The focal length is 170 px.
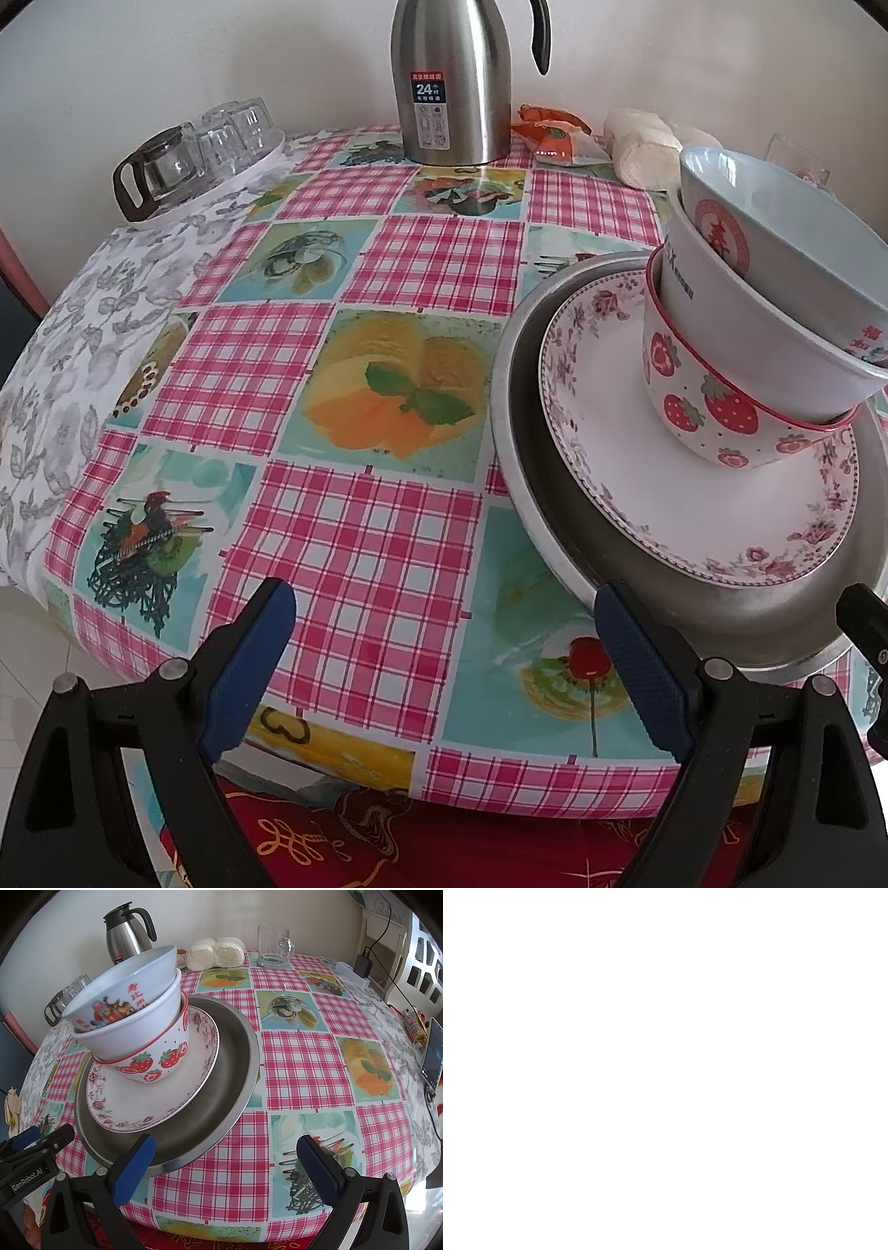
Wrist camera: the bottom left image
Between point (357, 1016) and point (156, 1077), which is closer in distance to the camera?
point (156, 1077)

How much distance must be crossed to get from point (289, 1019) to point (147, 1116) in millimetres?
250

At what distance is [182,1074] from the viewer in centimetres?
17.8

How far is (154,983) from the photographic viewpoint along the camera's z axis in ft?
0.302

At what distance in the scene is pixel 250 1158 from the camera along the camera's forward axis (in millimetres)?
163

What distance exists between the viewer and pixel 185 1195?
14.7cm

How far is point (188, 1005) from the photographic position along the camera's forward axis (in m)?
0.213

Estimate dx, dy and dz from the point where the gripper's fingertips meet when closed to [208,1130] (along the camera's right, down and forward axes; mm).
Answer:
(-14, -1, 4)

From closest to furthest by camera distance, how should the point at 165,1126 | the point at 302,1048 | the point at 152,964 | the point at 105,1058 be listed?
the point at 152,964, the point at 105,1058, the point at 165,1126, the point at 302,1048

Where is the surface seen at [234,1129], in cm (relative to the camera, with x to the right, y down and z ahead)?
(1.1, 4.8, 18.1)

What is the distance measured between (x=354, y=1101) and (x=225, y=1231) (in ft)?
0.723

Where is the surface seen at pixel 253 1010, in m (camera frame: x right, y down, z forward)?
(0.050, -0.127, 0.270)

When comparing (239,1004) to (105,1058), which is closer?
(105,1058)

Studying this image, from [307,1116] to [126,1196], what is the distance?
187 millimetres

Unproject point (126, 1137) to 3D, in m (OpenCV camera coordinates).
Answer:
(-0.104, 0.055, 0.154)

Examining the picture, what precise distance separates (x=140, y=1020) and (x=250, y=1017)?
203mm

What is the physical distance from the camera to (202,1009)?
20.8 centimetres

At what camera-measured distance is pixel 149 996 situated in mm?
96

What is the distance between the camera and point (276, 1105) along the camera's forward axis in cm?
18.9

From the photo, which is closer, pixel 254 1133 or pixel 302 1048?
pixel 254 1133

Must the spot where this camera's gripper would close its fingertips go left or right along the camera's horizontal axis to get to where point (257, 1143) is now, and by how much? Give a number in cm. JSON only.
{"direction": "right", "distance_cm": 3.4}

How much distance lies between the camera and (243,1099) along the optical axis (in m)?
0.128

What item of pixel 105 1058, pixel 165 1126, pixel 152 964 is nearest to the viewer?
pixel 152 964

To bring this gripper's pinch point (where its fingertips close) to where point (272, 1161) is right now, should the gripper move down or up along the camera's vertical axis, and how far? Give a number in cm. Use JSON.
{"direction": "down", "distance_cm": 4.2}

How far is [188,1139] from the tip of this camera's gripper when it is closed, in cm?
3.7

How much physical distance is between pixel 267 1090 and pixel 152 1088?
0.132 metres

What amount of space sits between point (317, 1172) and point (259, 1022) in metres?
0.234
